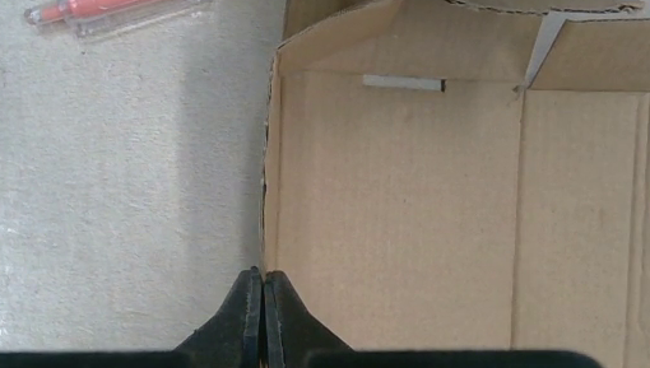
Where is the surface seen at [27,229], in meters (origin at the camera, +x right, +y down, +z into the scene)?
(-0.095, 0.015, 0.169)

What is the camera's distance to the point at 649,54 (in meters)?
0.190

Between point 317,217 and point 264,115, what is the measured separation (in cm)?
3.9

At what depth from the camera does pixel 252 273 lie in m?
0.142

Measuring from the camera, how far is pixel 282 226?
7.33 inches

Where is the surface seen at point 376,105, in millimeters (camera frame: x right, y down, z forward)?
(17, -27, 191)

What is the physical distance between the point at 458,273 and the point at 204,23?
4.84 inches

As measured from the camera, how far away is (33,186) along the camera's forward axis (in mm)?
169

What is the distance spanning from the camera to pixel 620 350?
8.43 inches

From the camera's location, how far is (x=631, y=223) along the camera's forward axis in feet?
0.698

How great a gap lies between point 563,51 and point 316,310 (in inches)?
4.65

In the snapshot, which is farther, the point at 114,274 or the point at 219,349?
the point at 114,274

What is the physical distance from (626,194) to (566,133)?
0.106ft

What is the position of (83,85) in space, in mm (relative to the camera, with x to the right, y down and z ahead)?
(-78, -32, 171)

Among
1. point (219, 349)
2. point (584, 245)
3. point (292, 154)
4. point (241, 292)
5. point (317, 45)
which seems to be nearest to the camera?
point (219, 349)

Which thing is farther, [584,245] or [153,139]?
[584,245]

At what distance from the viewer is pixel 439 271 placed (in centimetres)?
20.0

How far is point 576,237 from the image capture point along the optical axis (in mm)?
209

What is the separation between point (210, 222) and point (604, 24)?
0.458 feet

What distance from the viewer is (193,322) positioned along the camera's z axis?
18.3 cm

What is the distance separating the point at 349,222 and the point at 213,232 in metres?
0.046

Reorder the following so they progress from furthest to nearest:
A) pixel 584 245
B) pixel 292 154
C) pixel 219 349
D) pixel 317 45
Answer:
pixel 584 245
pixel 292 154
pixel 317 45
pixel 219 349

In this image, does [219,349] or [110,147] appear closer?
[219,349]
